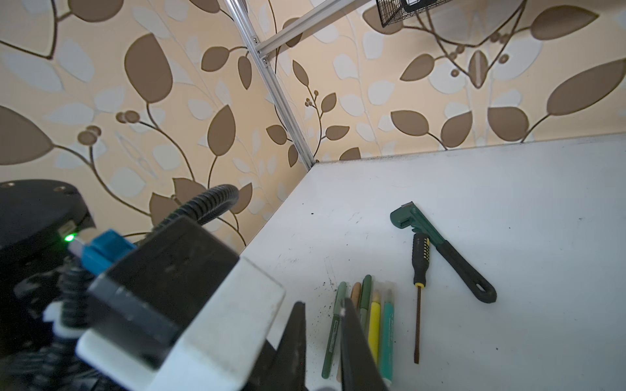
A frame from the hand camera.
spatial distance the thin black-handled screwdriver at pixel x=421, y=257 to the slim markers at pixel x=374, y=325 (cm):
12.6
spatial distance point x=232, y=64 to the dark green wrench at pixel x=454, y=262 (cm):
75.7
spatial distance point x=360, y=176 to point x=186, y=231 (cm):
63.3
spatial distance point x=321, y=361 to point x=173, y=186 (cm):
50.8
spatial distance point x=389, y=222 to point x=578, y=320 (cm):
28.6
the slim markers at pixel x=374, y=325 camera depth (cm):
32.8
